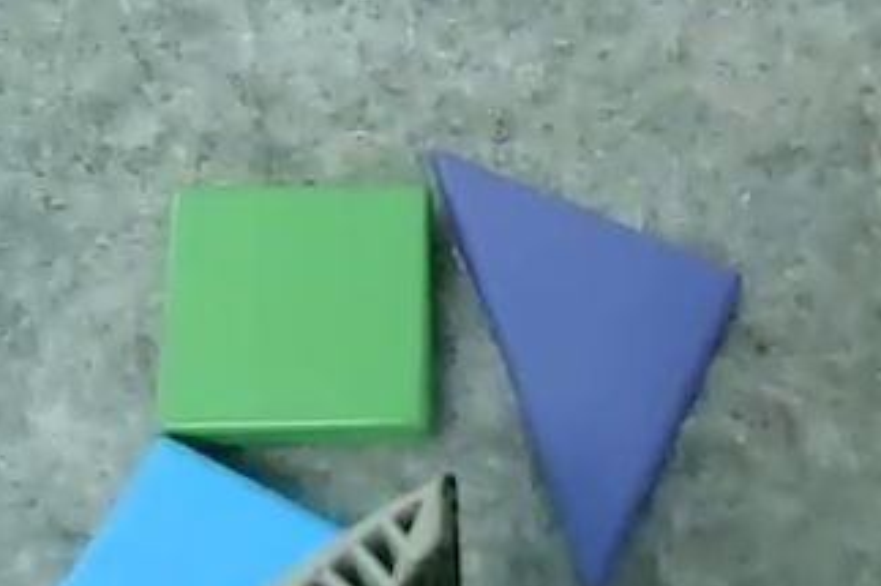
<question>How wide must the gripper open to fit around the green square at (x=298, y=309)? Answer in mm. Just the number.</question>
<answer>36</answer>
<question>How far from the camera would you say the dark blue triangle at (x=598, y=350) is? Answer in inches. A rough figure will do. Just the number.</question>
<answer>6</answer>
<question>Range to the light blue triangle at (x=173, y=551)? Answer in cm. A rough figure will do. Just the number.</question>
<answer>15</answer>
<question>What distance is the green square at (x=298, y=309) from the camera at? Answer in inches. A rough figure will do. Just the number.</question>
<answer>6</answer>
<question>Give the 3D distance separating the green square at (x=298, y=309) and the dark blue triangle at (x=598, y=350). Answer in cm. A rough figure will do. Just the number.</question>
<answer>4</answer>
